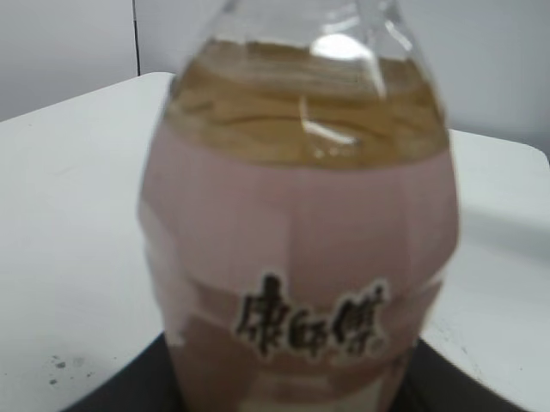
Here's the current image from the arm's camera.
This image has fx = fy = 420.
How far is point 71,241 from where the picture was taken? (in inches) 13.0 inches
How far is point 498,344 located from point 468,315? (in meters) 0.025 meters
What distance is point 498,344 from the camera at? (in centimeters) 27.1 centimeters
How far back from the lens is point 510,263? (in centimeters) 34.4 centimeters
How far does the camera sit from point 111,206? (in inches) 14.8 inches
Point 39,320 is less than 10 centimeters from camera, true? No
